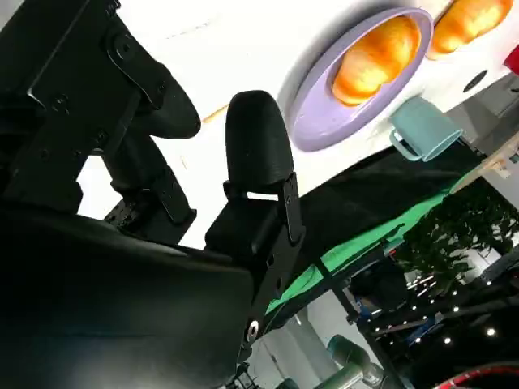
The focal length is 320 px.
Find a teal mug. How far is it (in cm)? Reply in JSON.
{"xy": [427, 130], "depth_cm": 51.6}
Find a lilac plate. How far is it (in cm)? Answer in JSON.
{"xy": [321, 121], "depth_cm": 40.6}
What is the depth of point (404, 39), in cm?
30.5
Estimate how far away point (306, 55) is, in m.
0.30
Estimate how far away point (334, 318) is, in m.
1.91
